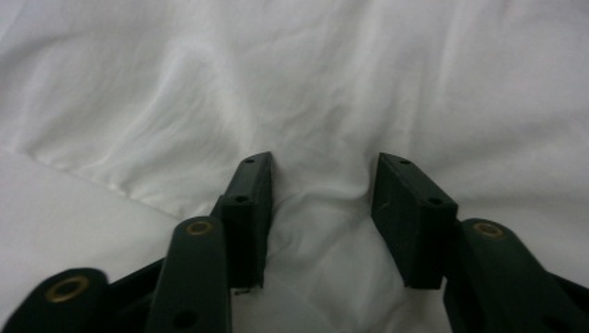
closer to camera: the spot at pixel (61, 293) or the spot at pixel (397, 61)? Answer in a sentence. The spot at pixel (61, 293) is closest.
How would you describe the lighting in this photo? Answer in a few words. Dim and slightly grey
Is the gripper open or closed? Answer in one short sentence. The gripper is open, with a gap between its fingers.
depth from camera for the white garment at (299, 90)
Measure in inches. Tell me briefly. 6.2 inches or so.
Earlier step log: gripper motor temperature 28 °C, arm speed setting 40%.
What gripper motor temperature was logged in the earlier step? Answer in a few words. 28 °C
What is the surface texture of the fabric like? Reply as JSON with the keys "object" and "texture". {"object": "fabric", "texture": "wrinkled"}
